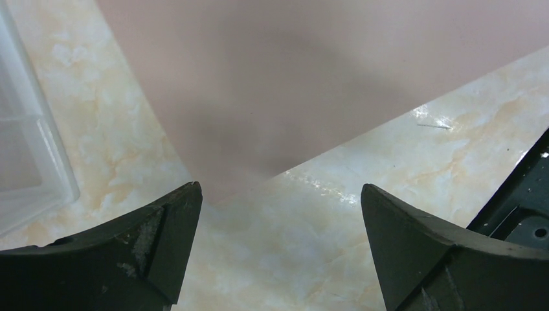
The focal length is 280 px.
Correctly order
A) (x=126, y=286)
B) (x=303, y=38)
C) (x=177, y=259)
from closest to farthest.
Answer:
(x=126, y=286), (x=177, y=259), (x=303, y=38)

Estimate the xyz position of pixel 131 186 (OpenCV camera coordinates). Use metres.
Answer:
(-0.123, 0.025, 0.231)

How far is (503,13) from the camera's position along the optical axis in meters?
0.155

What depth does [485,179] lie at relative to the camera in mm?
183

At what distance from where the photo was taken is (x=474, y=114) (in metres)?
0.173

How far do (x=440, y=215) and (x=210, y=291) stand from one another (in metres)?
0.201

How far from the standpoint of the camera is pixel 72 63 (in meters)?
0.206

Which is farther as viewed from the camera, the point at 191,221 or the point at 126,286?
the point at 191,221

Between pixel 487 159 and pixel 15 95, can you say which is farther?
pixel 15 95

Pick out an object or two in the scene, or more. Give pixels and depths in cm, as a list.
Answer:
- black rail [518, 208]: 18.4 cm
- bare desk [291, 253]: 22.5 cm

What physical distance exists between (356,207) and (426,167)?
0.055 metres

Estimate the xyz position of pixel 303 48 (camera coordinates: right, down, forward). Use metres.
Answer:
(0.015, -0.068, 0.178)

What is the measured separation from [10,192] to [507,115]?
0.384 metres

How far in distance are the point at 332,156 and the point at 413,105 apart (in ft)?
0.200

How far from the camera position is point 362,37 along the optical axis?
0.558ft

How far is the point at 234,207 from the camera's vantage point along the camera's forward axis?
0.221 meters

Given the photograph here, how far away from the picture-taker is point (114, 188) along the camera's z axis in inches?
9.21

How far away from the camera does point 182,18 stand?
0.603 ft
